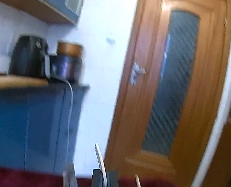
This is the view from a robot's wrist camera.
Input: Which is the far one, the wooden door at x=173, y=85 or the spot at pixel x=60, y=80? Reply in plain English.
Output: The wooden door at x=173, y=85 is further.
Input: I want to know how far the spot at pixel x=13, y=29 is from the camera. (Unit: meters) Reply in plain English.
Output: It's 1.21 m away.
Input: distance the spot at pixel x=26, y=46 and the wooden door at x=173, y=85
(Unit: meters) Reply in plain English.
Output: That's roughly 1.15 m.
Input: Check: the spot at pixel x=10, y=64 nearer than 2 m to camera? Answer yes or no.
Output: yes
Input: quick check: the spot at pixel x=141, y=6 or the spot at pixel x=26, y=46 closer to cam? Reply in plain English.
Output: the spot at pixel x=26, y=46
